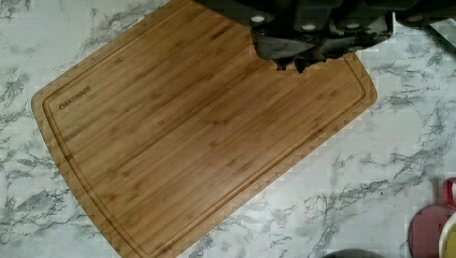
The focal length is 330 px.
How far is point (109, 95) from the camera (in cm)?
46.4
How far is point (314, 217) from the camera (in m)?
0.451
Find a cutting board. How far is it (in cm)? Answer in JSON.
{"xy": [188, 133], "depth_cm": 45.2}
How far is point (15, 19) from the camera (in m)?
0.501
